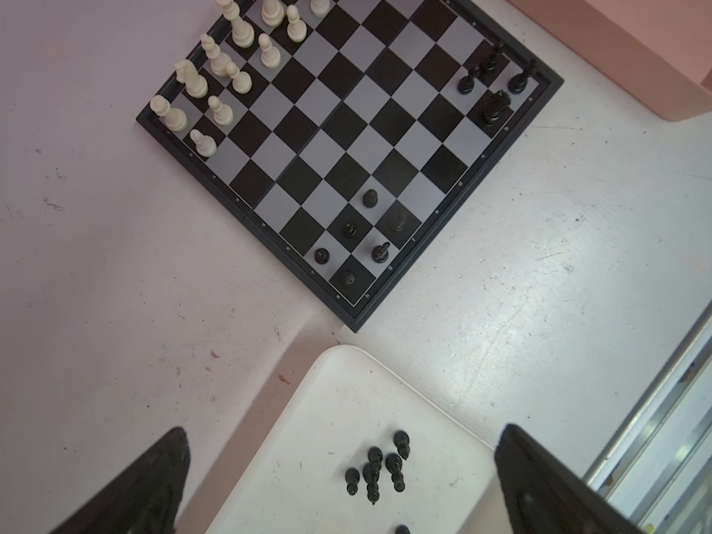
Which vertical image direction gets the gripper out of the way of the white pawn at [222, 111]? down
Is the white pawn at [222, 111] to the left of the fingers? yes
Reply with right or left: which side of the board at [358, 118] is the white pawn at [222, 111] on in the image? left
